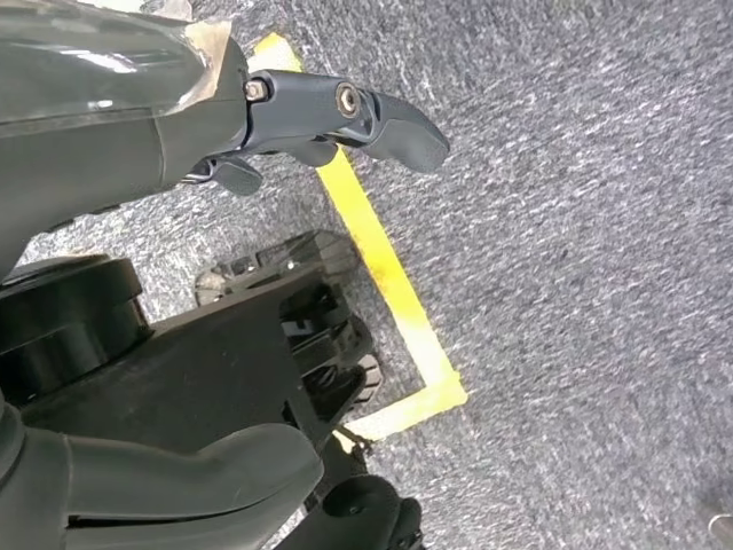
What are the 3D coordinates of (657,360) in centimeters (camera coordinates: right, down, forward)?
(44.7, 13.2, 79.2)

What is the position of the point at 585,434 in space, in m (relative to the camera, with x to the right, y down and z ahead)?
(0.348, 0.255, 0.811)

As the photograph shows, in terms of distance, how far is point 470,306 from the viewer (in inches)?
30.31

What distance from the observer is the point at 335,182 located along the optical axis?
2.399 ft

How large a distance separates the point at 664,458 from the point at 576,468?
0.454 ft

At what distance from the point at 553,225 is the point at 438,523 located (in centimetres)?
51.9

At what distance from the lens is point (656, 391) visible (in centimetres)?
80.1

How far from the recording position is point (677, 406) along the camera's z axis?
0.806 meters

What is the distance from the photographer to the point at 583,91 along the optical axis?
72.0 centimetres

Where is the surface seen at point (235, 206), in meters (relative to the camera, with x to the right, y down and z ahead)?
(-0.197, -0.102, 0.727)

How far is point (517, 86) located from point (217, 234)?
0.483m

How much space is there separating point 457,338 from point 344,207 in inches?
10.50

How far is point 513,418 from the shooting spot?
2.637 feet

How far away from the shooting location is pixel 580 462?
2.687ft

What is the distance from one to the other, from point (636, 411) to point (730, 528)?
203mm

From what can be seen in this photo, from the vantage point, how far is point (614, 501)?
2.732 feet

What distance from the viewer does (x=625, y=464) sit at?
0.822 metres

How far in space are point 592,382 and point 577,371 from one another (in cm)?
3.0
